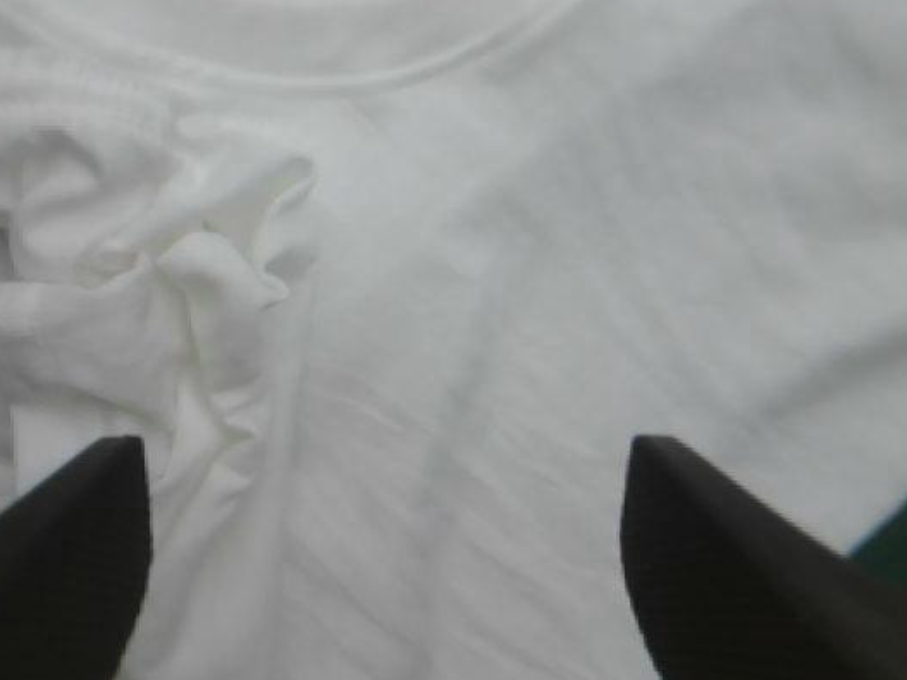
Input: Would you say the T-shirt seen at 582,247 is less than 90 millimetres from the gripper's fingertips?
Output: No
